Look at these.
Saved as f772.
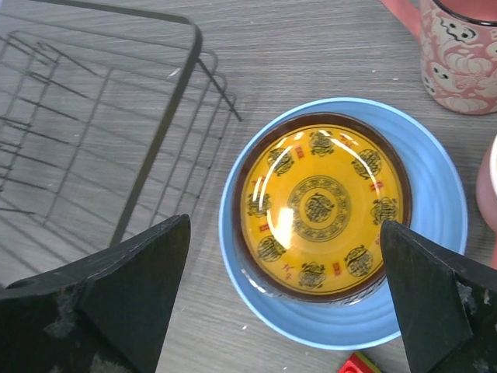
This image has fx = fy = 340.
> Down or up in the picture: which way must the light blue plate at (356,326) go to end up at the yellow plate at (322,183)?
Up.
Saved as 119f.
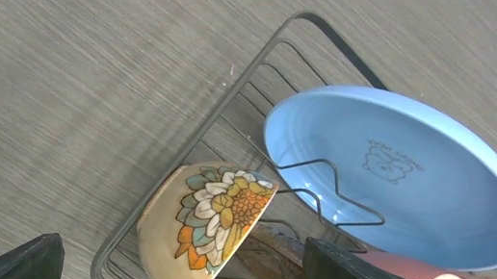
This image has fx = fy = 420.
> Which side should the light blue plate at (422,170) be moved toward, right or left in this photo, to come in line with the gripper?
Left.
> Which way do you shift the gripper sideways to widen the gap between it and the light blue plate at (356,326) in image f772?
Left.
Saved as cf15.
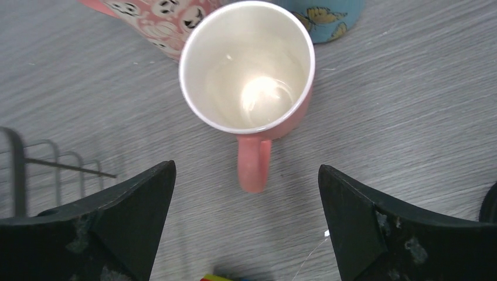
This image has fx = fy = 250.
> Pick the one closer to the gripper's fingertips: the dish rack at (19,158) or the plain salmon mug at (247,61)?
The plain salmon mug.
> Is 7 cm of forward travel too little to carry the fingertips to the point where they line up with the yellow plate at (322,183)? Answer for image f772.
Yes.
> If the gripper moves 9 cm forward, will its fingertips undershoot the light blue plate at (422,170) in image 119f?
Yes.
